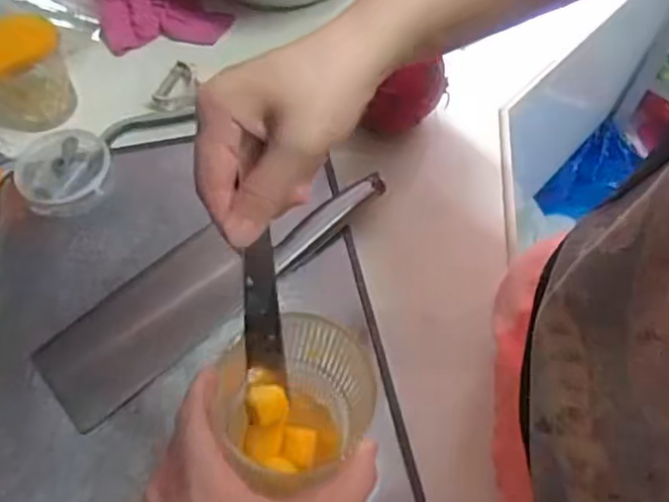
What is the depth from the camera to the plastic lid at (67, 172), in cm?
58.5
